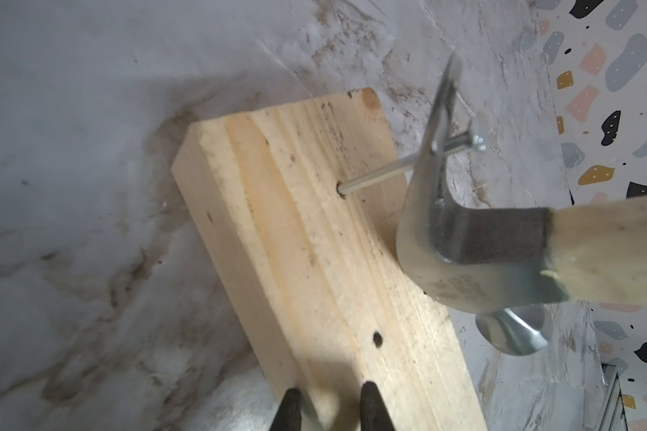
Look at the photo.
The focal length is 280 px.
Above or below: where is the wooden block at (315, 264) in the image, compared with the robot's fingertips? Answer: above
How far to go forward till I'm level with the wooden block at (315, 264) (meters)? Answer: 0.014 meters
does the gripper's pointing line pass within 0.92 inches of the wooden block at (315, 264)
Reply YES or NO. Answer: NO
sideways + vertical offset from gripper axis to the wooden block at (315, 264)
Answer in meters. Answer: 0.001 meters to the left / 0.042 meters up
